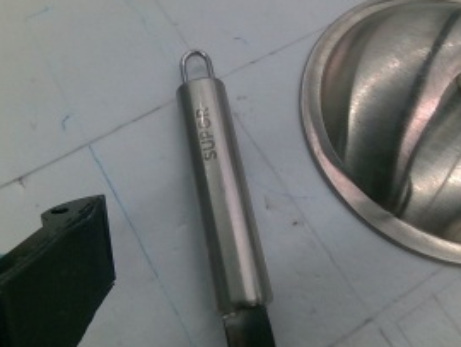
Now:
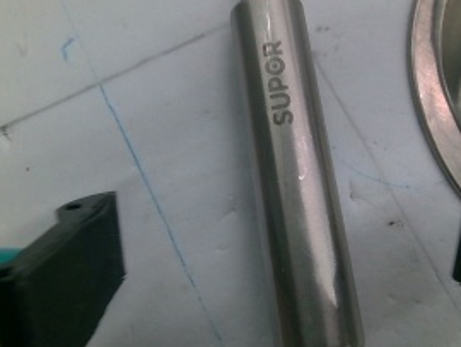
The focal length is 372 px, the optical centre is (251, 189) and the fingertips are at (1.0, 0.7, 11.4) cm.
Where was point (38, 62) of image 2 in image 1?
[44, 132]
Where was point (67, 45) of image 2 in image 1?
[65, 120]
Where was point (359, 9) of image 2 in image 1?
[266, 83]
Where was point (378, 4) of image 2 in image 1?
[278, 80]
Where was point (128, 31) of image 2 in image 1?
[108, 108]
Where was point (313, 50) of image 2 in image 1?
[233, 112]
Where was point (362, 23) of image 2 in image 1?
[269, 92]
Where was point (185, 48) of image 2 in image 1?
[147, 117]
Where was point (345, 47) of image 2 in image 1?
[257, 108]
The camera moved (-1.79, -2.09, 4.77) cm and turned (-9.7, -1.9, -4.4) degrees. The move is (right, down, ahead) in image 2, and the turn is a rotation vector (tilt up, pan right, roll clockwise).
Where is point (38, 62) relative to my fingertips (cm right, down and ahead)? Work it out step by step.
Match in image 1: (44, 132)
Lens distortion: small
Without the rotation = (44, 132) rotated by (9.7, 1.9, 4.4) degrees = (59, 51)
Shift in x = 59 − 38 = 21 px
Pixels from centre = 59 − 251 = -192 px
Depth = (focal length × move right − pixels from centre × move ahead) / shift = (372 × (-1.79) − (-192) × 4.77) / 21 = (-665.88 − (-915.84)) / 21 = 249.96 / 21 = 11.9 cm
Right of the camera = (x − centre x) × depth / focal length = (38 − 251) × 11.9 / 372 = -6.8 cm
Down from the camera = (y − centre y) × depth / focal length = (62 − 189) × 11.9 / 372 = -4.1 cm
From the fingertips = (right, down, depth) − fingertips = (-6.8, -4.1, 11.9) − (1.0, 0.7, 11.4) = (-7.8, -4.8, 0.5) cm
Between the fingers? no
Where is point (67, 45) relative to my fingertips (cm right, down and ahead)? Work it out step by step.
Match in image 1: (65, 120)
Lens distortion: small
Without the rotation = (65, 120) rotated by (9.7, 1.9, 4.4) degrees = (80, 39)
Shift in x = 80 − 67 = 13 px
Pixels from centre = 80 − 251 = -171 px
Depth = (focal length × move right − pixels from centre × move ahead) / shift = (372 × (-1.79) − (-171) × 4.77) / 13 = (-665.88 − (-815.67)) / 13 = 149.79 / 13 = 11.5 cm
Right of the camera = (x − centre x) × depth / focal length = (67 − 251) × 11.5 / 372 = -5.7 cm
Down from the camera = (y − centre y) × depth / focal length = (45 − 189) × 11.5 / 372 = -4.5 cm
From the fingertips = (right, down, depth) − fingertips = (-5.7, -4.5, 11.5) − (1.0, 0.7, 11.4) = (-6.7, -5.2, 0.1) cm
Between the fingers? no
